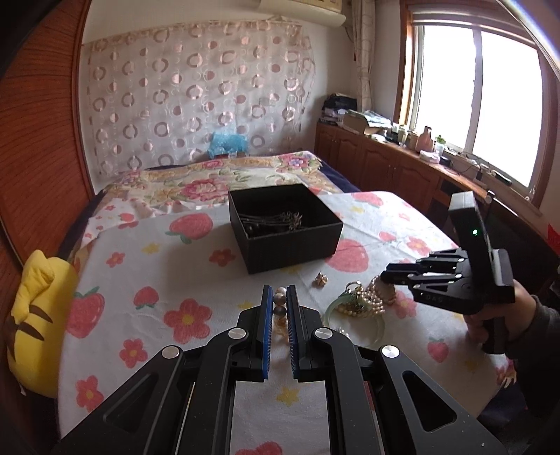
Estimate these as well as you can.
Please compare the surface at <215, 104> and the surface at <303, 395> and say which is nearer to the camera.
the surface at <303, 395>
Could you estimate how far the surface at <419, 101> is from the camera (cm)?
about 140.7 centimetres
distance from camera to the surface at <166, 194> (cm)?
about 101.2 centimetres
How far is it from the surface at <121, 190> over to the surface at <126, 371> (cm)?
about 114.0 centimetres
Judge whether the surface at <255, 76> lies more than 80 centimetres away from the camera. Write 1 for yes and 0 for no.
1
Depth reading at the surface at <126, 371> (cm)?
about 14.2 centimetres
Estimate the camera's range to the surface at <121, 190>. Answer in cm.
about 93.4 centimetres
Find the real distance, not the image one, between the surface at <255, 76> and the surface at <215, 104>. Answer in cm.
about 47.2 centimetres
